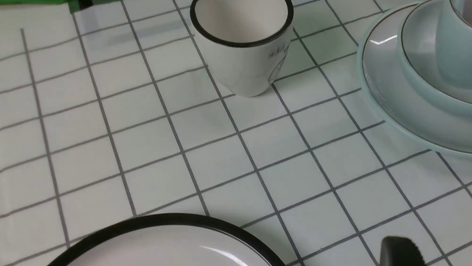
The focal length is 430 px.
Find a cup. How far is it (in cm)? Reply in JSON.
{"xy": [240, 13], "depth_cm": 35.5}
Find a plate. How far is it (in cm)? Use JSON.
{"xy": [459, 136], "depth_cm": 35.8}
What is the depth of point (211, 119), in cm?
36.9
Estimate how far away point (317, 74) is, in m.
0.401
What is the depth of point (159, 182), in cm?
33.4
